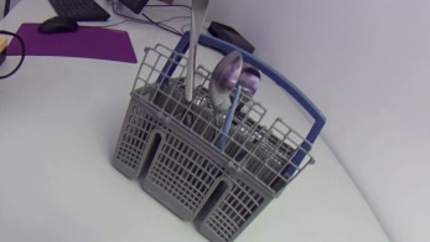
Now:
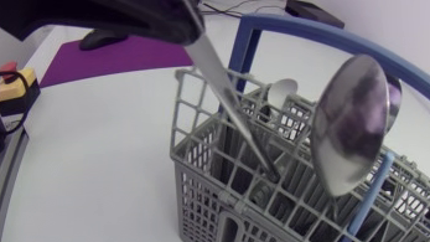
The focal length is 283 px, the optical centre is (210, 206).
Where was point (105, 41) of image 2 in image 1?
[60, 29]
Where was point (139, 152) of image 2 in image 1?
[84, 113]
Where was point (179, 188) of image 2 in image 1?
[126, 119]
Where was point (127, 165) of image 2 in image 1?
[75, 120]
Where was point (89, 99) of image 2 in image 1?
[47, 72]
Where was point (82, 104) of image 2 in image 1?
[41, 74]
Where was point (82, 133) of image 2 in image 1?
[42, 94]
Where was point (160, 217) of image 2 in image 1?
[98, 154]
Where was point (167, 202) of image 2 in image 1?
[104, 147]
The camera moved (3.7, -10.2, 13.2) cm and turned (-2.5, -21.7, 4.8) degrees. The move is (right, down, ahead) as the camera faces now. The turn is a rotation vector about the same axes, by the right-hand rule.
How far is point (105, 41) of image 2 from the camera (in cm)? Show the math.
In image 1: (60, 29)
Lens distortion: too large to triangulate
Estimated depth ≈ 55.7 cm
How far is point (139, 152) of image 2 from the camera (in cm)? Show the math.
In image 1: (84, 113)
Lens distortion: too large to triangulate
Estimated depth ≈ 36.2 cm
